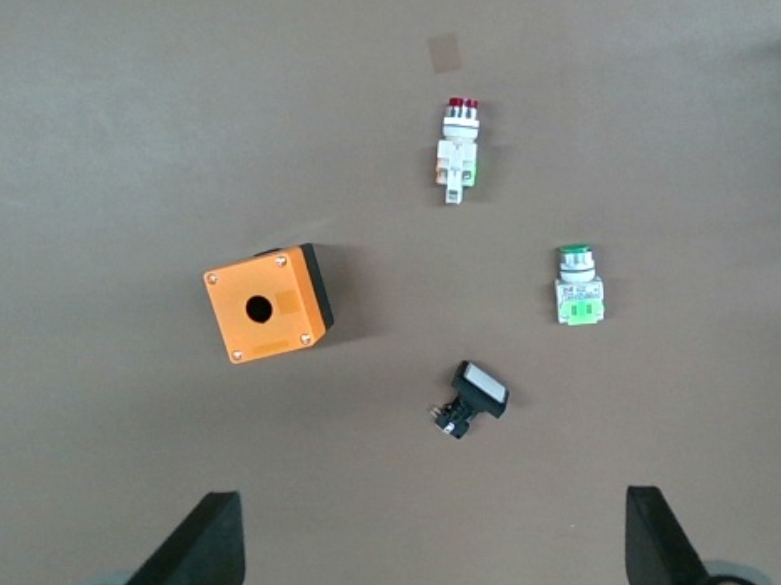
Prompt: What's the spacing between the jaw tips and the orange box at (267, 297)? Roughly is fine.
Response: 37 centimetres

